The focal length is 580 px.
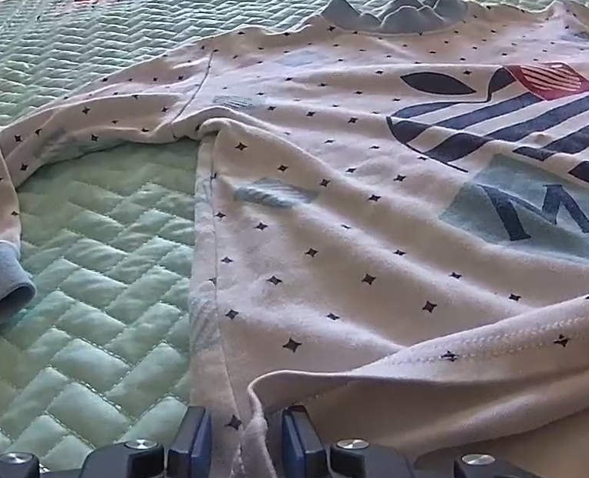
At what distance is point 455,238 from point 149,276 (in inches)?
4.66

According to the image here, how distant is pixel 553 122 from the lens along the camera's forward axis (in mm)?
288

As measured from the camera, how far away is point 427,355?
157 millimetres

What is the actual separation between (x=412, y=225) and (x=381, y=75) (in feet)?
0.48

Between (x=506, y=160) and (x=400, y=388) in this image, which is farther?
(x=506, y=160)

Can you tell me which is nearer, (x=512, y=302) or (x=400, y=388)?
(x=400, y=388)

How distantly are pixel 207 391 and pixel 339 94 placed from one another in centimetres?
21.5

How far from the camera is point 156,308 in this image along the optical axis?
0.21m

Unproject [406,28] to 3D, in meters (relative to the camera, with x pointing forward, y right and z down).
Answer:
(0.403, 0.084, -0.156)

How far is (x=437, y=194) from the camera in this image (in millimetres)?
235

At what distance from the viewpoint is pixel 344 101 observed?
1.051ft

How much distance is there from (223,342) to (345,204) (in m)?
0.08

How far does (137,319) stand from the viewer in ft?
0.66

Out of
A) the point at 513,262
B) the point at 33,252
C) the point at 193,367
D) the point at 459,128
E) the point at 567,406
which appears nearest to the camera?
the point at 567,406

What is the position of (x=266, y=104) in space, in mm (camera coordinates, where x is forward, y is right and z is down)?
(314, -15, -75)

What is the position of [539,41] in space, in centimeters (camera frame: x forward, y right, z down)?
(39.1, 18.6, -15.0)

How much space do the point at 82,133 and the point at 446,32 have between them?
0.27 metres

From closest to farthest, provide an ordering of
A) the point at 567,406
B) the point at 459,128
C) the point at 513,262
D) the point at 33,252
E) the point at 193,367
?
1. the point at 567,406
2. the point at 193,367
3. the point at 513,262
4. the point at 33,252
5. the point at 459,128

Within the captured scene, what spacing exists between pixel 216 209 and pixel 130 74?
19.5 cm

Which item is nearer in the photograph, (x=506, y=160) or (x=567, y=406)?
(x=567, y=406)

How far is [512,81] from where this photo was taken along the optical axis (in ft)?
1.07

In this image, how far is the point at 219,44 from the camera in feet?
1.32

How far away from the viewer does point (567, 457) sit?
0.14 metres
